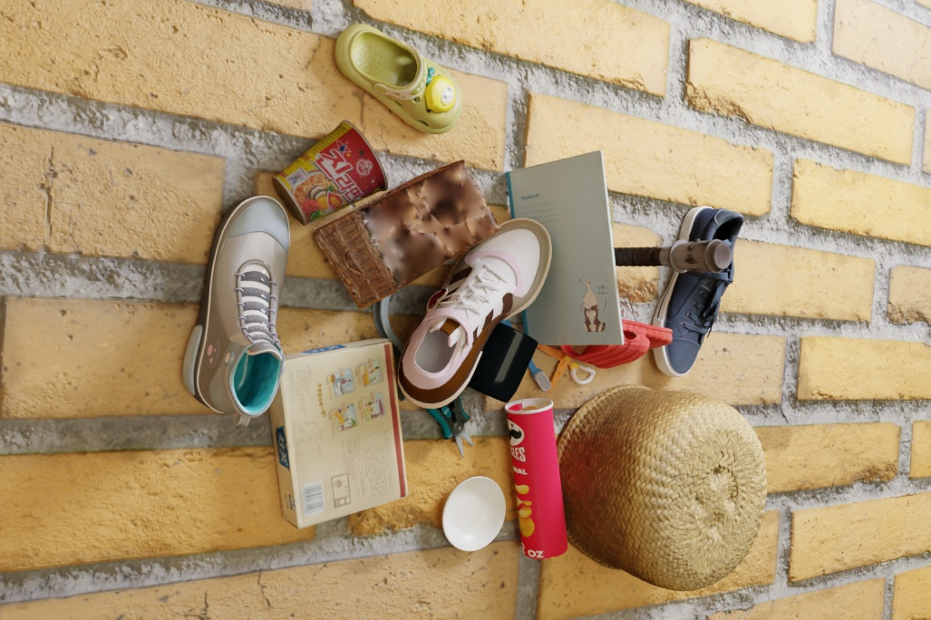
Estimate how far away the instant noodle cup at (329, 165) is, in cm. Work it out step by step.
Opposite edges: (284, 201), (371, 149)
Physical size parallel to the image plane ≈ 12.2 cm
Apparent size = √((371 - 284)² + (201 - 149)²) = 101 px
Focal length ≈ 830 px
Depth = focal length · physical size / apparent size = 830 · 12.2 / 101 = 100.3 cm
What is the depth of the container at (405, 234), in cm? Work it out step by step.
Opposite edges: (334, 271), (482, 195)
Physical size parallel to the image plane ≈ 20.8 cm
Apparent size = √((482 - 334)² + (271 - 195)²) = 166 px
Depth = focal length · physical size / apparent size = 830 · 20.8 / 166 = 104.0 cm
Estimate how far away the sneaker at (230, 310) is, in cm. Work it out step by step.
Opposite edges: (274, 198), (220, 414)
Physical size parallel to the image plane ≈ 24.8 cm
Apparent size = √((274 - 220)² + (414 - 198)²) = 223 px
Depth = focal length · physical size / apparent size = 830 · 24.8 / 223 = 92.3 cm
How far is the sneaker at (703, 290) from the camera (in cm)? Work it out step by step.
Opposite edges: (719, 208), (670, 375)
Physical size parallel to the image plane ≈ 28.2 cm
Apparent size = √((719 - 670)² + (375 - 208)²) = 174 px
Depth = focal length · physical size / apparent size = 830 · 28.2 / 174 = 134.5 cm
